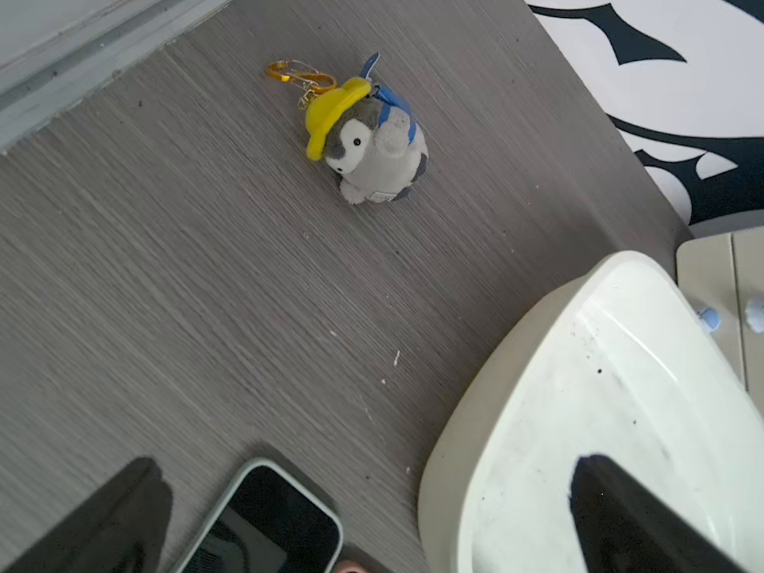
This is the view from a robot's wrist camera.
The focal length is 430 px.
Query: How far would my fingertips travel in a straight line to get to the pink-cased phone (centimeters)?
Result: 20
